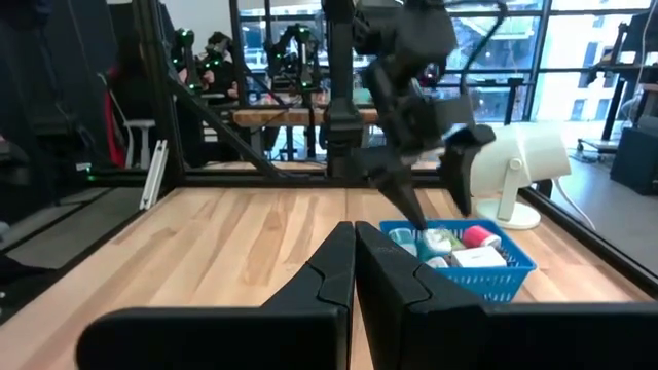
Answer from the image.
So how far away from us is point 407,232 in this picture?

about 42.7 centimeters

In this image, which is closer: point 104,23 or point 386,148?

point 386,148

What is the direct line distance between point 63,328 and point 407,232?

about 39.9 centimeters

